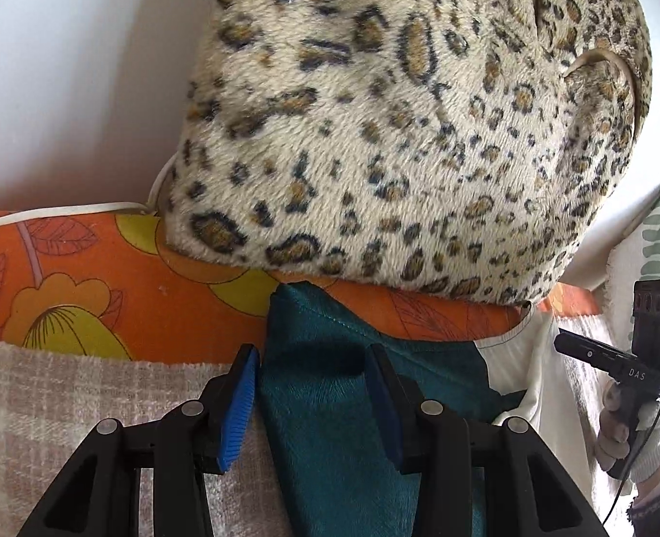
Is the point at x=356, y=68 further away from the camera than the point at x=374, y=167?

no

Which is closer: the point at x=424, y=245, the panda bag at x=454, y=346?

not in this picture

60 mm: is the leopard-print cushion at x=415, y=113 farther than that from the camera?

yes

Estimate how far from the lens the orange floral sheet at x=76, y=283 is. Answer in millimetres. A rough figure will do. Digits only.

105

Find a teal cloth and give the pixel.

x=347, y=448

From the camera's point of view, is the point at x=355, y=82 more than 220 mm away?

no

